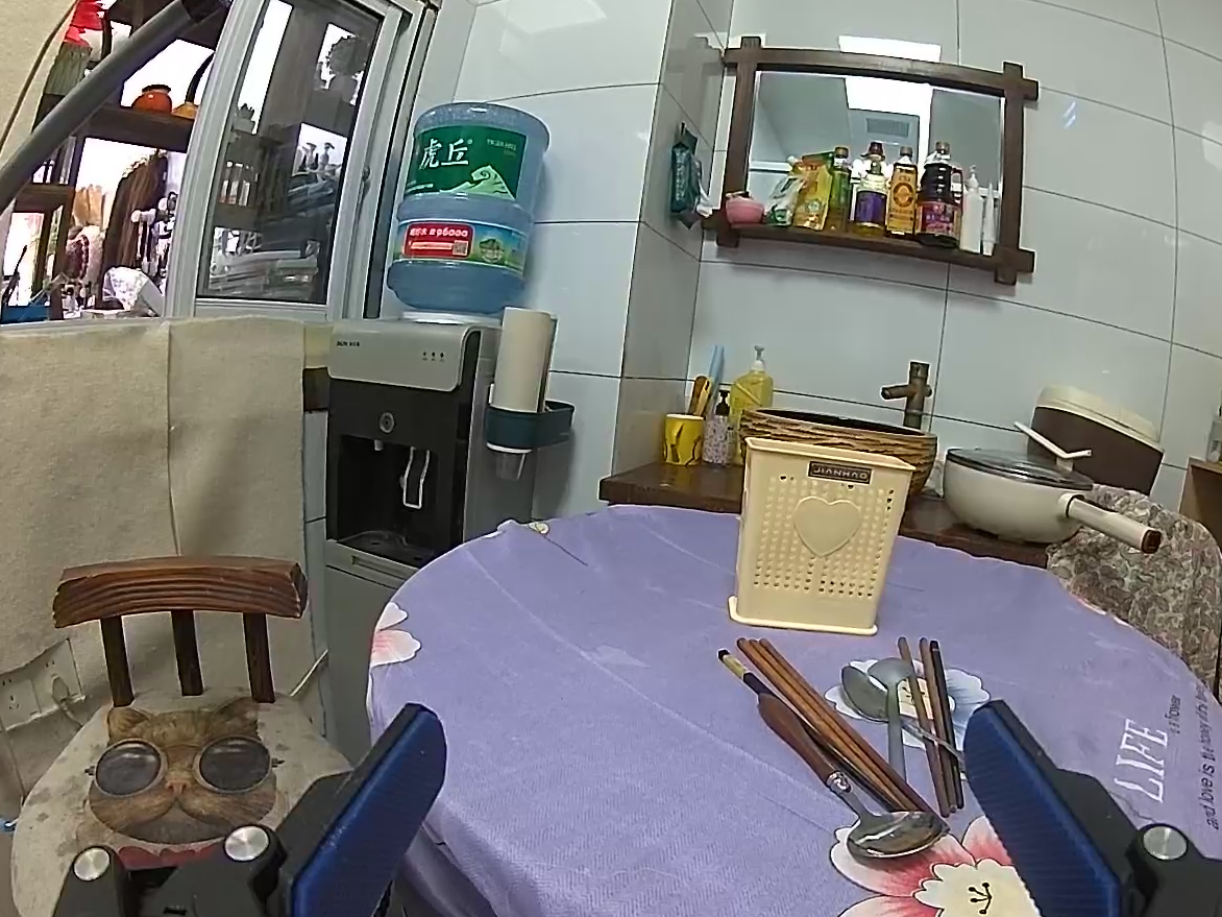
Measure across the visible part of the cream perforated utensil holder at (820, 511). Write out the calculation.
True span ≈ 13.2 cm
Opposite edges: (741, 529), (892, 547)
Span in the image = √((892 − 741)² + (547 − 529)²) = 152 px
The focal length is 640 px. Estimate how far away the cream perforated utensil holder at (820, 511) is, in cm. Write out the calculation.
Depth = focal length × true span ÷ span in the image = 640 × 13.2 ÷ 152 = 55.6 cm
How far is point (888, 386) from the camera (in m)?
1.282
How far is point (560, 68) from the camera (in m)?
1.060
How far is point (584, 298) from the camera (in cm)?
114.7
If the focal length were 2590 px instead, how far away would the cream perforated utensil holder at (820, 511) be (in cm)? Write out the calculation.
Depth = focal length × true span ÷ span in the image = 2590 × 13.2 ÷ 152 = 224.9 cm
